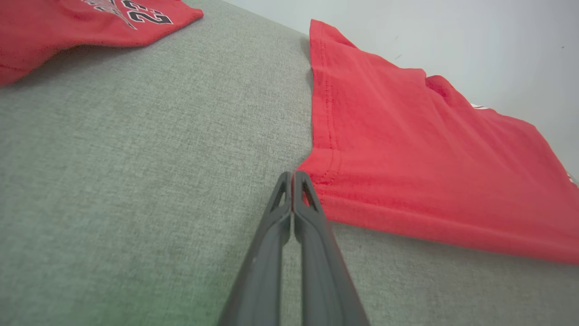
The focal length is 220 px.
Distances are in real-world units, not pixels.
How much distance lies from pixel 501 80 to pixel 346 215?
0.74 meters

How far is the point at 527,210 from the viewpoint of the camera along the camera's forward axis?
177mm

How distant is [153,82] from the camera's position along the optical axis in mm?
139

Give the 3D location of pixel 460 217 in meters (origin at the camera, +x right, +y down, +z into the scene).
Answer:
(0.122, 0.042, 0.151)

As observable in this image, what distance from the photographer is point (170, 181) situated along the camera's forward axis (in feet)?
0.35

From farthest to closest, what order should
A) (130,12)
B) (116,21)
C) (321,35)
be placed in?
(321,35)
(130,12)
(116,21)

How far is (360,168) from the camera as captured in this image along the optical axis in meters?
0.15

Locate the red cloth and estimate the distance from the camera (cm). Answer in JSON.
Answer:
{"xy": [430, 158], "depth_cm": 18.0}

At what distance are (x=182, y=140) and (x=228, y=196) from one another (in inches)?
1.63

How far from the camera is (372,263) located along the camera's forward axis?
12.0 cm

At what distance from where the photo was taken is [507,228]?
6.24 inches

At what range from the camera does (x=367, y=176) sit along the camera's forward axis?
5.67 inches

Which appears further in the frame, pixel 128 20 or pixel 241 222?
pixel 128 20

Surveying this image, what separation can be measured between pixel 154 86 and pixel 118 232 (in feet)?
0.29

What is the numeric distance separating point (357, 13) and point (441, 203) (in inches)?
18.47

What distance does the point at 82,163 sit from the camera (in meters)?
0.10

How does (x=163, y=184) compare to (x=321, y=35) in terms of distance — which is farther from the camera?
(x=321, y=35)

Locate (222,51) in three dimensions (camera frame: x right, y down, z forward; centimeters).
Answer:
(-5.5, -9.0, 18.8)
